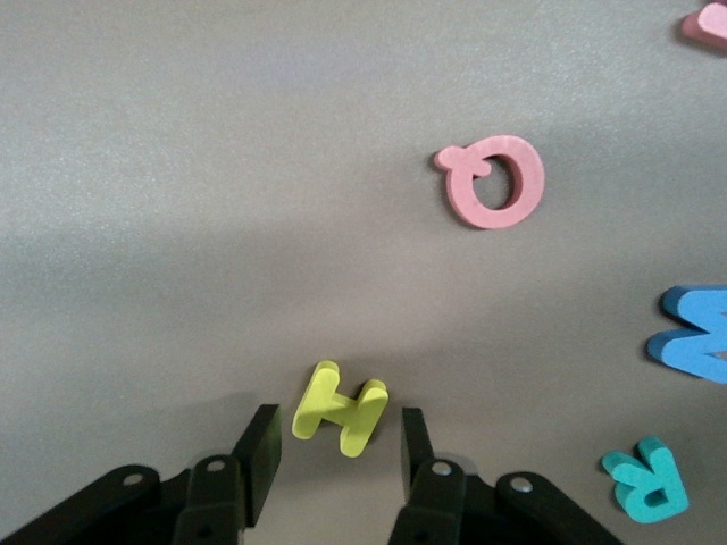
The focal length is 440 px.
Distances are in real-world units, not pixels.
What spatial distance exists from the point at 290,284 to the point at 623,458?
0.503 ft

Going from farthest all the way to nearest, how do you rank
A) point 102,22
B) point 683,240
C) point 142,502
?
point 683,240
point 102,22
point 142,502

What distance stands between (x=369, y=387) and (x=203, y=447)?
0.242 ft

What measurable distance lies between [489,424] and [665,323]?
8.0 cm

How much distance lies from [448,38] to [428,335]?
0.346ft

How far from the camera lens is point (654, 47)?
0.490 ft

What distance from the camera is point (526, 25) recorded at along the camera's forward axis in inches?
5.77

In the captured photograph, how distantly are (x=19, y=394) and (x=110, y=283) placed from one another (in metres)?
0.060

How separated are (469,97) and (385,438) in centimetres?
13.4

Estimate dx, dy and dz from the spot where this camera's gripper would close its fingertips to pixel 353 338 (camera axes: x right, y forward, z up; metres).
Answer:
(0.005, 0.005, 0.039)

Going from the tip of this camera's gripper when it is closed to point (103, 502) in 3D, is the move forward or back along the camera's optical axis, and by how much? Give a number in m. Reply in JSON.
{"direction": "back", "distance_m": 0.066}

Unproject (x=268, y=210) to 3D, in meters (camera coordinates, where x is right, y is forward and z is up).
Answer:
(-0.035, 0.157, 0.024)

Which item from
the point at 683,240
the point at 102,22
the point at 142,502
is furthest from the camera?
the point at 683,240

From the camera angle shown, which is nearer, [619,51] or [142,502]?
[142,502]

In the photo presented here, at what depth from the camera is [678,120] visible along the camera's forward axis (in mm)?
155

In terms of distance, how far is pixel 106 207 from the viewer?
155 millimetres

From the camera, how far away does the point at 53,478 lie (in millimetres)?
178

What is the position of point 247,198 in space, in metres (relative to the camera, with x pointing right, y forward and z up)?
(-0.043, 0.156, 0.028)

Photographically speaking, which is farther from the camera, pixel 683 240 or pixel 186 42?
pixel 683 240

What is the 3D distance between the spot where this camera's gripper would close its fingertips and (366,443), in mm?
18

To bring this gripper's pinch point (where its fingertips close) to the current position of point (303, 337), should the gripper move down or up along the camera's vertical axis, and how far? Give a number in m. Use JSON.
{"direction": "up", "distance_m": 0.039}

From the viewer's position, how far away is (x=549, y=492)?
10.5 centimetres

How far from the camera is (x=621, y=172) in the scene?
158 millimetres

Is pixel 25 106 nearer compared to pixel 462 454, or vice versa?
pixel 25 106

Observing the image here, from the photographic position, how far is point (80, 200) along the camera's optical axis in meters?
0.154

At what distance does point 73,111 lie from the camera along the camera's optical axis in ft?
0.485

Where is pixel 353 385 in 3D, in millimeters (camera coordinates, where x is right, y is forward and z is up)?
(-5, 173, -42)
